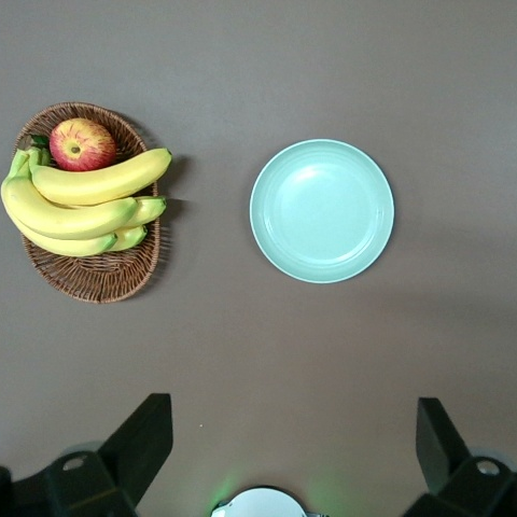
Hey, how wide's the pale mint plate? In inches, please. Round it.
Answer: Roughly 8 inches
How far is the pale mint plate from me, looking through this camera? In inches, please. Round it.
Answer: Roughly 23 inches
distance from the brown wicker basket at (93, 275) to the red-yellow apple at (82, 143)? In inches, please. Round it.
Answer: Roughly 8 inches
